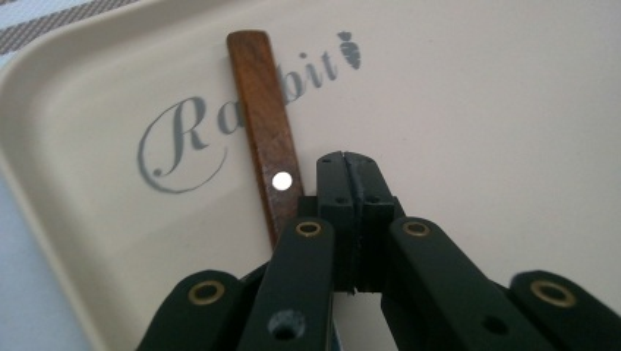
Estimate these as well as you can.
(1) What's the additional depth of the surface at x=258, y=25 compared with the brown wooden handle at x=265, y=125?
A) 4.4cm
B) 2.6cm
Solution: B)
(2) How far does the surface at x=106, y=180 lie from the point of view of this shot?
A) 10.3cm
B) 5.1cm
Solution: A)
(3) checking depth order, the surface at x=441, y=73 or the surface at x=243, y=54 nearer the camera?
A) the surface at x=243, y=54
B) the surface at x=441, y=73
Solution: A)
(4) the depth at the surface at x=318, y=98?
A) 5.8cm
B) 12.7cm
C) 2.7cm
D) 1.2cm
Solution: B)
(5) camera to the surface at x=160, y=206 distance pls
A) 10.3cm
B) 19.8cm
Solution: A)
